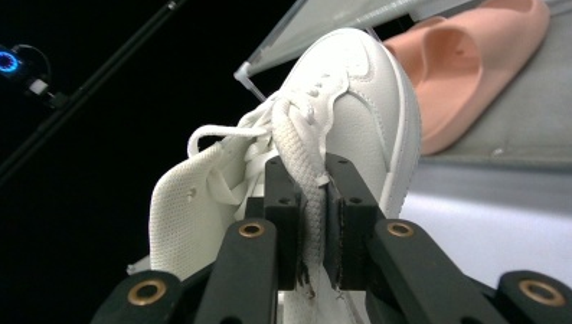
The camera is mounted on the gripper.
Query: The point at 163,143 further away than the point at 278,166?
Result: yes
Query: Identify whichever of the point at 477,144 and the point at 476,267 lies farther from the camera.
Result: the point at 477,144
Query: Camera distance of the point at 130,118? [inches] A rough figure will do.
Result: 44 inches
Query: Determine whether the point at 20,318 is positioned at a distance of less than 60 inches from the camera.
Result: yes
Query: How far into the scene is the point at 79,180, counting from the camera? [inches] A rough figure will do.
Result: 42 inches
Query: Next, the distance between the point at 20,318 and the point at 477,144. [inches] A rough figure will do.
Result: 55 inches
